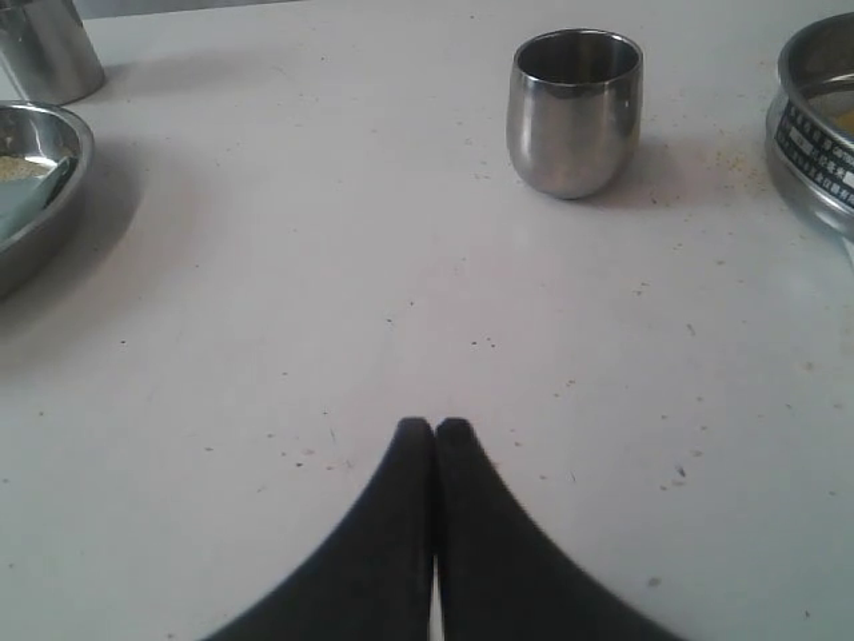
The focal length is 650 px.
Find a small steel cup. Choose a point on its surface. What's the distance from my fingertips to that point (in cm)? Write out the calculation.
Where the fingertips would meet: at (433, 466), depth: about 12.0 cm
Small steel cup: at (555, 114), depth: about 33.6 cm
Forward = object depth - fingertip depth = 33.6 - 12.0 = 21.6 cm
Right of the fingertips: about 6.5 cm
Down from the fingertips: about -12.2 cm
Total distance = sqrt(forward^2 + right^2 + down^2) = sqrt(21.6^2 + 6.5^2 + (-12.2)^2) = 25.6 cm
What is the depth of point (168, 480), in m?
0.262
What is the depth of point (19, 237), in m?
0.340
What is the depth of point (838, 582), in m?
0.211
